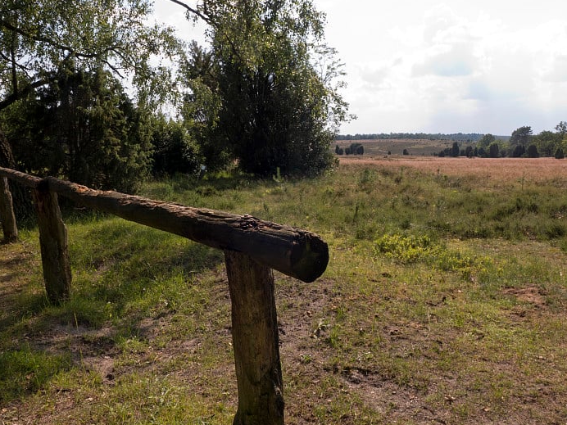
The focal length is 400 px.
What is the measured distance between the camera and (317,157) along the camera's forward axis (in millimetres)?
24293

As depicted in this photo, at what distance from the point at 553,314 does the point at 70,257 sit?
7903 mm

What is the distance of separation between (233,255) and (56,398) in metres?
2.64

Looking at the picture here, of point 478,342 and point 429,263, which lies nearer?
point 478,342

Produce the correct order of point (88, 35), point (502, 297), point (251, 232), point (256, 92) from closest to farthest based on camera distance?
point (251, 232) → point (502, 297) → point (88, 35) → point (256, 92)

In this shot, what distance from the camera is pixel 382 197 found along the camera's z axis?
46.8 feet

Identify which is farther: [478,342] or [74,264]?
[74,264]

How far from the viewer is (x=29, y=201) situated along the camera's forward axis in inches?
412

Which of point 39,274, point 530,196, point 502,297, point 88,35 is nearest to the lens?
point 502,297

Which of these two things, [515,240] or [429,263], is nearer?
[429,263]

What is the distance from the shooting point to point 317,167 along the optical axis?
24.3m

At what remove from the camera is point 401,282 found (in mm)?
6241

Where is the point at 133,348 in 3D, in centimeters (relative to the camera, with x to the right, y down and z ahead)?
(-170, 155, 461)

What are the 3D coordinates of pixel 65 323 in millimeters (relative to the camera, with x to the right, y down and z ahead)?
(-2743, 1407, 5126)

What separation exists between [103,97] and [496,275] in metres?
11.3

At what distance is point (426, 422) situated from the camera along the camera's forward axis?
3.24 m

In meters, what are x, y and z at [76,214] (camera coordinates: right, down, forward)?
(-5.58, 0.07, 10.98)

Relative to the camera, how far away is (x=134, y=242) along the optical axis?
323 inches

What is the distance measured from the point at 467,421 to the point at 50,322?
484 cm

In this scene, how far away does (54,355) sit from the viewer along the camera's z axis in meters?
4.33

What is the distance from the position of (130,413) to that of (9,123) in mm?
11445

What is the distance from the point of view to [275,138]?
898 inches

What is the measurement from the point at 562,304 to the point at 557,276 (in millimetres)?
1316
